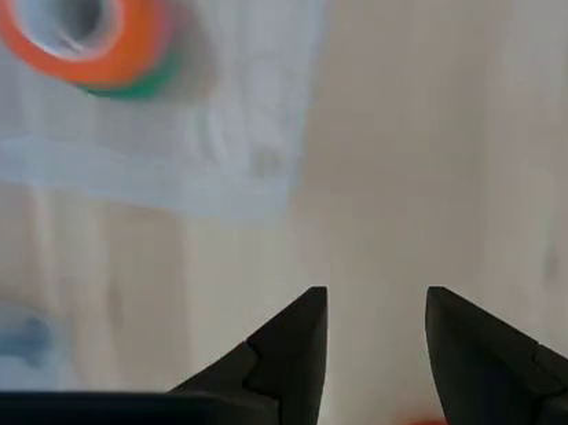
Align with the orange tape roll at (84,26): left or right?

left

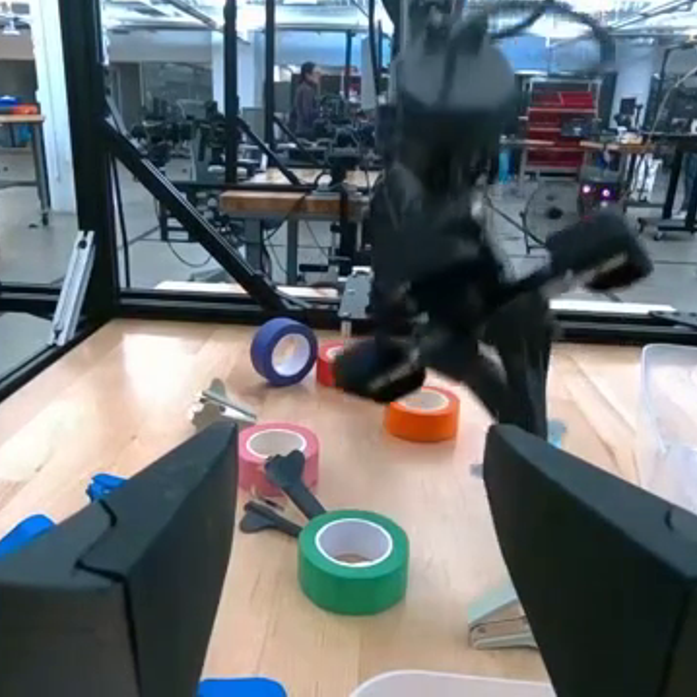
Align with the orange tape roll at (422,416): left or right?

right

